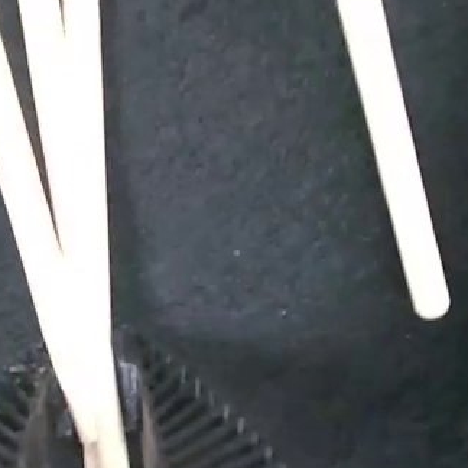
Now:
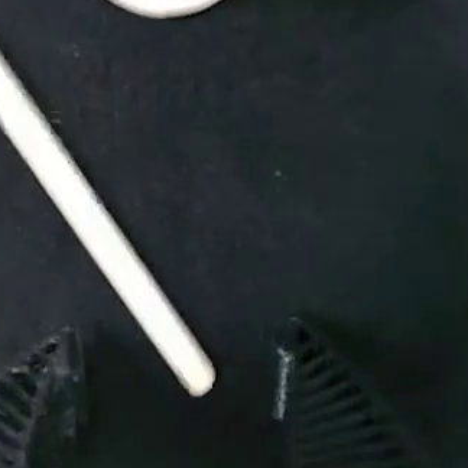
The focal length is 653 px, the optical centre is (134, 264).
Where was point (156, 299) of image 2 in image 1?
[408, 223]
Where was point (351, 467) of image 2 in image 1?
on the gripper
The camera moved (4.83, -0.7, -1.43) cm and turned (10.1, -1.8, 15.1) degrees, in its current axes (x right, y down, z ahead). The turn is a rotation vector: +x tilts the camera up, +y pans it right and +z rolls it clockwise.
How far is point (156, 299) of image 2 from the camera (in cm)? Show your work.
Same point in image 1: (408, 223)
Lens distortion: small
With the camera's turn undone = (408, 223) rotated by (-10.1, 1.8, -15.1) degrees = (425, 264)
Shift in x = 425 - 156 = 269 px
Pixels from centre = 425 - 134 = 291 px
Depth = (focal length * move right - pixels from centre * move ahead) / shift = (653 * 4.83 - 291 * (-1.43)) / 269 = (3153.99 - (-416.13)) / 269 = 3570.12 / 269 = 13.3 cm
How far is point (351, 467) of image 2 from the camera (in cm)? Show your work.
Same point in image 1: it moves with the camera, so can't triangulate
Depth: about 9.5 cm
